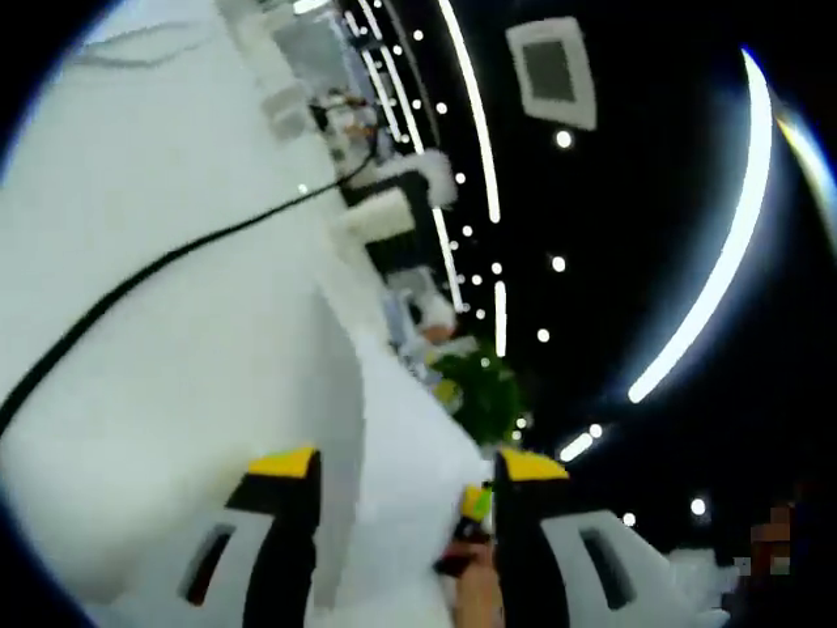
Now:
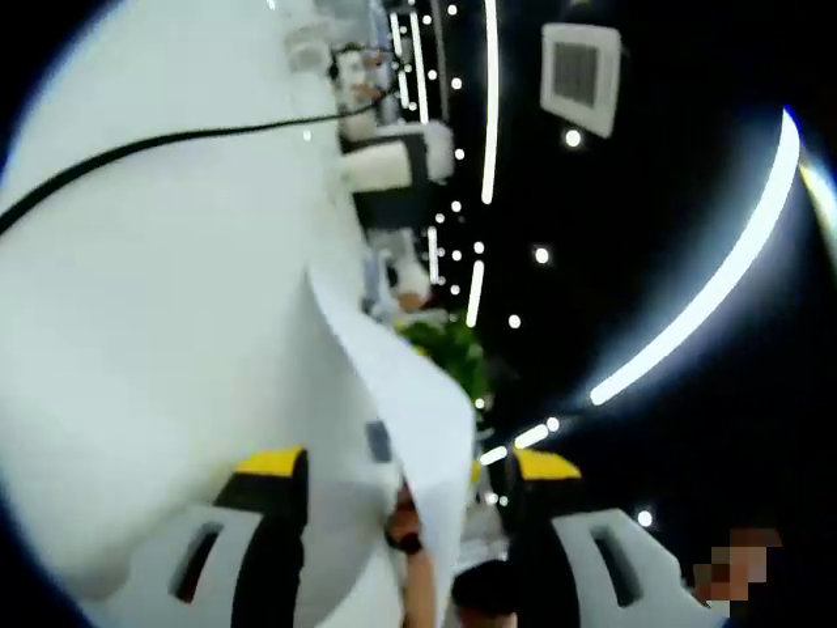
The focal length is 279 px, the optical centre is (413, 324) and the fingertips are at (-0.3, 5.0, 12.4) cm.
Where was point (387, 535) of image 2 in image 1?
[436, 563]
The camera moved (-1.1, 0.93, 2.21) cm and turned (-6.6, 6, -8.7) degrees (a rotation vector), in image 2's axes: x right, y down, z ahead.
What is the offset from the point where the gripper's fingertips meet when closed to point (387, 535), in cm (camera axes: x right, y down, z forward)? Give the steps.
Match in image 1: (436, 563)
Lens distortion: too large to triangulate
Depth: about 27.8 cm
Right of the camera: about -3.2 cm
Down from the camera: about 26.8 cm
Offset = (right, down, depth) - fingertips = (-3.2, 26.8, 27.8) - (-0.3, 5.0, 12.4) = (-2.9, 21.8, 15.4) cm
If I closed now, would that point be between the fingertips? no
